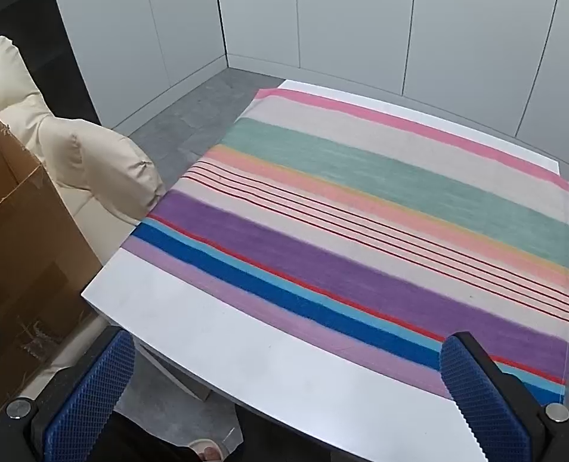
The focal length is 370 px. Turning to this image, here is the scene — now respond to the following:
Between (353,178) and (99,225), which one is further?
(99,225)

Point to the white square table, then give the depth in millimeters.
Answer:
(283,357), 351 millimeters

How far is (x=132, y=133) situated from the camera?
1.416m

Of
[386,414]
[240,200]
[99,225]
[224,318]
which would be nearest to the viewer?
[386,414]

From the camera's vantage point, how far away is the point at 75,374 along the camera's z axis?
7.8cm

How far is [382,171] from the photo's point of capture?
509mm

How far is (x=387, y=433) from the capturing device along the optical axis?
0.294 metres

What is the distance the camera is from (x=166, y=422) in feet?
2.363

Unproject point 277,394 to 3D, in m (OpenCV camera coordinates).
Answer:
(-0.007, 0.157, 0.327)

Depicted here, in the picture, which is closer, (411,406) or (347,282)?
(411,406)

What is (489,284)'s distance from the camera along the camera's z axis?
38.1 cm

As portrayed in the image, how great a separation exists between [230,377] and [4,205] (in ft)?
0.915

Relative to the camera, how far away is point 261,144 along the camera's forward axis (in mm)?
560

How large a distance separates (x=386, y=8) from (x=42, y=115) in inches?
44.31

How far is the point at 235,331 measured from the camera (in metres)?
0.371

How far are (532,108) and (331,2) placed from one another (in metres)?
0.833

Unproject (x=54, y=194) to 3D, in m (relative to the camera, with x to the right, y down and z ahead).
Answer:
(-0.237, -0.037, 0.324)

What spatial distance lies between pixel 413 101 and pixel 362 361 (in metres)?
1.236
